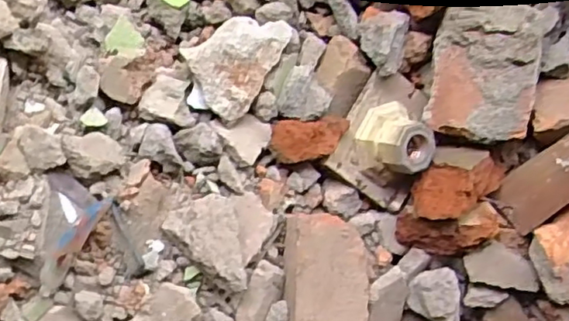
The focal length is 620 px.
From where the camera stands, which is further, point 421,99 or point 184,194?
point 421,99

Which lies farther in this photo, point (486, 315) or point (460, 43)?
point (486, 315)

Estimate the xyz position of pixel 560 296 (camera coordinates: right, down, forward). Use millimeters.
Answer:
(297, 146, 666)

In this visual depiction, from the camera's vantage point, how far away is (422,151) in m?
0.66

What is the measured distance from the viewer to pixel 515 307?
2.333ft

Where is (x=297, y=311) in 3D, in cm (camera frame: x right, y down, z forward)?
(1.3, 15.1, 62.3)

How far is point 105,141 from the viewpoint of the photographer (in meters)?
0.58

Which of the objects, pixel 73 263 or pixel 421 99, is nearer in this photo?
pixel 73 263

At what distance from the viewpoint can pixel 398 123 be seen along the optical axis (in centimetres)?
66.0

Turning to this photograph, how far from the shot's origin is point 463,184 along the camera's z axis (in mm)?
637

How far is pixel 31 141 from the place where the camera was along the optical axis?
55.8 cm

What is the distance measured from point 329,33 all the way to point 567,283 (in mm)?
370

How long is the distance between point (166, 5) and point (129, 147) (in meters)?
0.15

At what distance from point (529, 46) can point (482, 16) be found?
0.185ft

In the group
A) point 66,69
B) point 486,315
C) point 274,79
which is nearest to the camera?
point 66,69

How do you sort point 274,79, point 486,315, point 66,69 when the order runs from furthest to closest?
point 486,315, point 274,79, point 66,69

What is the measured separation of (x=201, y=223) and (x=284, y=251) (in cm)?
10.9

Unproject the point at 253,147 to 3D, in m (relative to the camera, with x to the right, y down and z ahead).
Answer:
(-0.032, -0.013, 0.644)

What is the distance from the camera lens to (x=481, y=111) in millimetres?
649

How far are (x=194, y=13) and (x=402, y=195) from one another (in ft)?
1.00

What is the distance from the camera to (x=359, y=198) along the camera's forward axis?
2.245 ft

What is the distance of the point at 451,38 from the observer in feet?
2.13

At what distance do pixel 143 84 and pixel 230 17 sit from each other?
12.5cm
